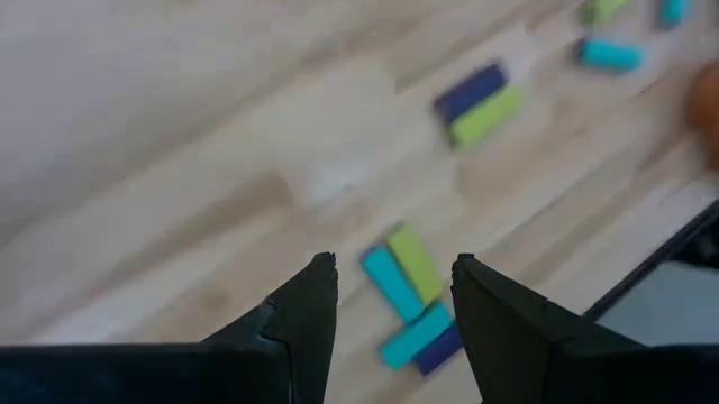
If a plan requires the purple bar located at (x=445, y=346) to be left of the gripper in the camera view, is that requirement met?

no

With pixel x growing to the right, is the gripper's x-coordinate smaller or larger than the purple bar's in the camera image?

smaller

